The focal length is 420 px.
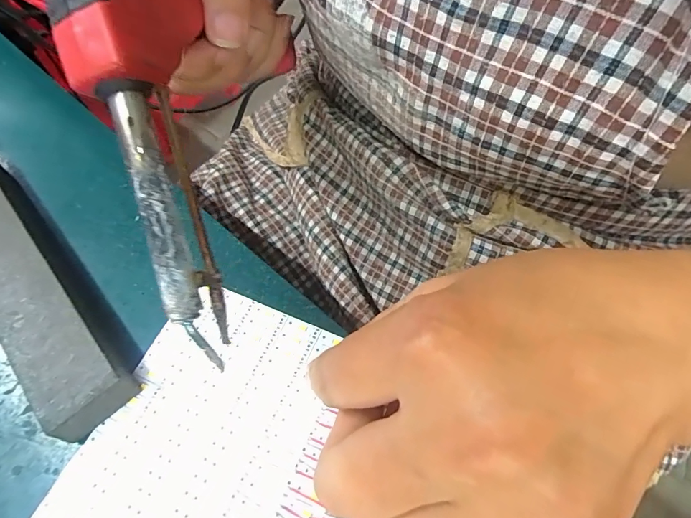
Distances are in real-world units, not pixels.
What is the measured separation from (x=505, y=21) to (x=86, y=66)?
5.37 inches

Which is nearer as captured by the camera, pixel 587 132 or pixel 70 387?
pixel 587 132

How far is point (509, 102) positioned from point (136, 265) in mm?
190

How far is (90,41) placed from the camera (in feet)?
0.444

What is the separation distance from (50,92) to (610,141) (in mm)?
351

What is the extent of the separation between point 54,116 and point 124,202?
109 millimetres

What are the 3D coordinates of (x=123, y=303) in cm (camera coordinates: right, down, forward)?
(-11.0, 2.2, 20.6)

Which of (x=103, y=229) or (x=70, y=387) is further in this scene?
(x=103, y=229)

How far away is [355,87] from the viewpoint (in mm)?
207

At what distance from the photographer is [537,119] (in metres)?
0.142

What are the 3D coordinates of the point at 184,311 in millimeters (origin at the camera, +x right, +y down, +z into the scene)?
(-59, 19, 153)

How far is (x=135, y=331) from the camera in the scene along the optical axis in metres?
0.198

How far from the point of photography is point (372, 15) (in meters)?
0.161

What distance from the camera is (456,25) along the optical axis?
0.463 feet

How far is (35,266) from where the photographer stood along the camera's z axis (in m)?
0.196

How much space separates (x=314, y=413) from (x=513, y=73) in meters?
0.149

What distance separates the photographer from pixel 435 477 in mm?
97

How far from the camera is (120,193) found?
242mm

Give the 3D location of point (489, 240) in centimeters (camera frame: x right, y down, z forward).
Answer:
(7.8, -1.0, 22.6)

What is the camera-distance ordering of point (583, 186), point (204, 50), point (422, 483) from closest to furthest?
point (422, 483)
point (583, 186)
point (204, 50)

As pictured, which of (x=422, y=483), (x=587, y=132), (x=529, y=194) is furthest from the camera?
(x=529, y=194)

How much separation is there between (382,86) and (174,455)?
0.594 feet

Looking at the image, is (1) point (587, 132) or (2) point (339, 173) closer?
(1) point (587, 132)
